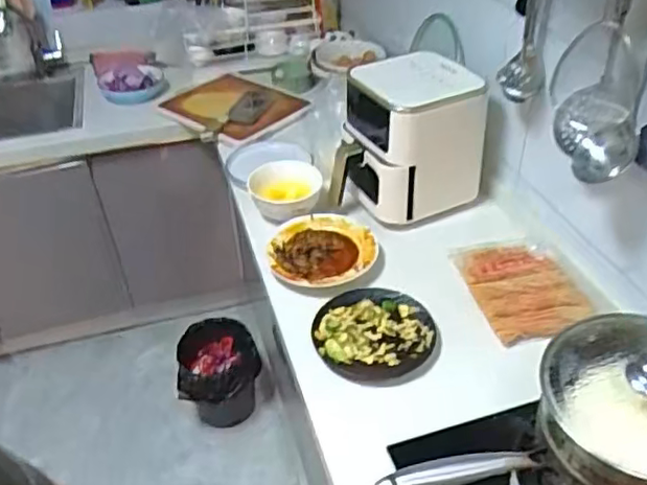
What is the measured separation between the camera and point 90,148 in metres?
2.13

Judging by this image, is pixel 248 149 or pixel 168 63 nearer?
pixel 248 149

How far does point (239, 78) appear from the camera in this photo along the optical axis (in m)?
2.14

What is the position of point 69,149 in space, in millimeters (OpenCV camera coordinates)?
(-846, -308, 2114)

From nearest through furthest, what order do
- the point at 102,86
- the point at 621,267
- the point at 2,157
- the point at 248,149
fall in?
the point at 621,267
the point at 248,149
the point at 2,157
the point at 102,86

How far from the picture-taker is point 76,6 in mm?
2556

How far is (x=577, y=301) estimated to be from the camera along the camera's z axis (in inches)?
46.09

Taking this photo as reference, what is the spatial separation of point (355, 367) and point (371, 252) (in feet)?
0.96

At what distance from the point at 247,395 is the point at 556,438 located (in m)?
1.51

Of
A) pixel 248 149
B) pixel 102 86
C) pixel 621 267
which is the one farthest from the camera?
pixel 102 86

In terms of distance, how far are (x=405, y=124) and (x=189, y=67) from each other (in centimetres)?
132.9

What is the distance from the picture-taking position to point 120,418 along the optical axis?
2314 mm

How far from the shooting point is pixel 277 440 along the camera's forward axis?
6.659ft

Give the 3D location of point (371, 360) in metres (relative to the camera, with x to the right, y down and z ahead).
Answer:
(0.084, 0.205, 1.109)

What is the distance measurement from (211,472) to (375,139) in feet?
4.13

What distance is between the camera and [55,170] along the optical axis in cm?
212.1

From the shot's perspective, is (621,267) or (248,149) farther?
(248,149)

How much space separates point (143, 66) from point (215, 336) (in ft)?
3.34

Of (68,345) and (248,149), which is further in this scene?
(68,345)

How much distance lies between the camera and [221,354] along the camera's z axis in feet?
6.60

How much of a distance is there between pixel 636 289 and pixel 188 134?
1393 mm

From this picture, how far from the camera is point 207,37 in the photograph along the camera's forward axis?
2192 millimetres

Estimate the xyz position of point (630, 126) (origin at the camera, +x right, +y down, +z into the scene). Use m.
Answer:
(0.458, -0.172, 0.946)
